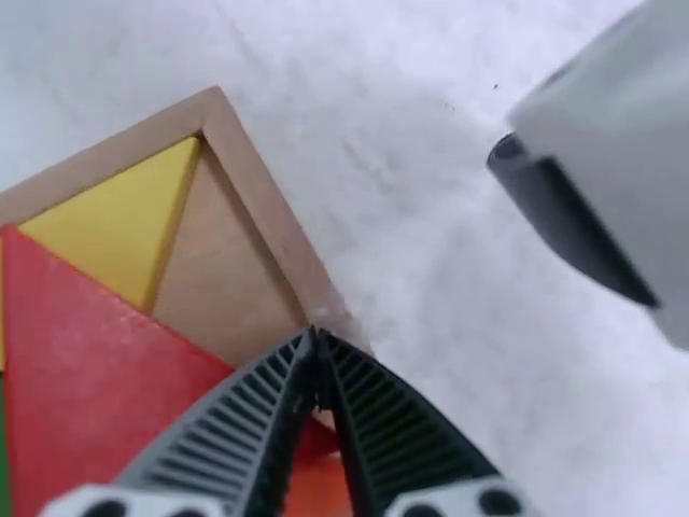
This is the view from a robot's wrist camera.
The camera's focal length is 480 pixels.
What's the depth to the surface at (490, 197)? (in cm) 13.9 centimetres
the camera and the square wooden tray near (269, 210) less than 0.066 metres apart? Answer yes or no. no
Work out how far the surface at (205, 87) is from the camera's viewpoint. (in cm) 13.9 centimetres
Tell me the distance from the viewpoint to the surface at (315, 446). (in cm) 11.8 centimetres
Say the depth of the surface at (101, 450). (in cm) 11.7 centimetres
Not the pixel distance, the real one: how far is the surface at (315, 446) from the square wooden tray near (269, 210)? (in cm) 6.1 centimetres
